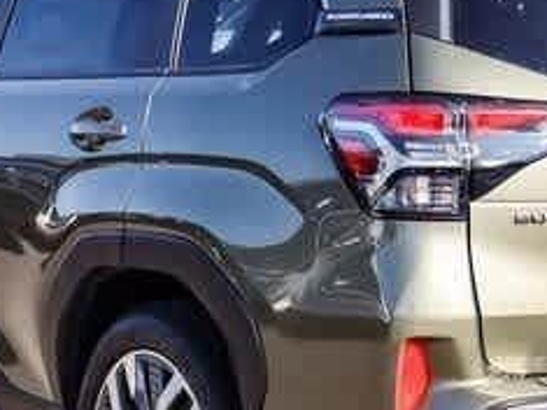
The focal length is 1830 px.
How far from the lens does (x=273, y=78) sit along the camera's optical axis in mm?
3981

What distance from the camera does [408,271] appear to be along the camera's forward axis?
11.8ft

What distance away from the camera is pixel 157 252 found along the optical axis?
13.7ft

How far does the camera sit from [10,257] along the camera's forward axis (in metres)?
4.83

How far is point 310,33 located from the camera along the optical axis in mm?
3931

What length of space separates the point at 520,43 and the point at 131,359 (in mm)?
1265

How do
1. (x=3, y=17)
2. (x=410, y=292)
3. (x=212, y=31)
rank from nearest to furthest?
(x=410, y=292) → (x=212, y=31) → (x=3, y=17)

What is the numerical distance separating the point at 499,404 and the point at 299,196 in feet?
2.00

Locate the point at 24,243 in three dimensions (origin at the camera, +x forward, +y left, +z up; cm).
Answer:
(476, 64, -10)

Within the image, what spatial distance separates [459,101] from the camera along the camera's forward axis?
364cm

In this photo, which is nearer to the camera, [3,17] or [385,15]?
[385,15]

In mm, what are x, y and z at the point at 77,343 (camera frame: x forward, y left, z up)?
(4687, 499, -354)

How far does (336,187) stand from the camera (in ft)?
12.2

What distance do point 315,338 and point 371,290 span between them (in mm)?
189

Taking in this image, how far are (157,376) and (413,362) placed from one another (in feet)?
2.97

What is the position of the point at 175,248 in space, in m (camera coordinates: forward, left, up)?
(4.12, 0.22, -0.10)

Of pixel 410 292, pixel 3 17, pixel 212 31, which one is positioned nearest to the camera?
pixel 410 292

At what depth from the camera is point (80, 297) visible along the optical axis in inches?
180

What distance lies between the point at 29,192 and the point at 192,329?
74cm

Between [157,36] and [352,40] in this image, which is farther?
[157,36]

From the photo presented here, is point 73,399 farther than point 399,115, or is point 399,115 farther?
point 73,399

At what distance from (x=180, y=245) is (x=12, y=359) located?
976 millimetres

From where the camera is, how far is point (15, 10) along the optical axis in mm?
5104
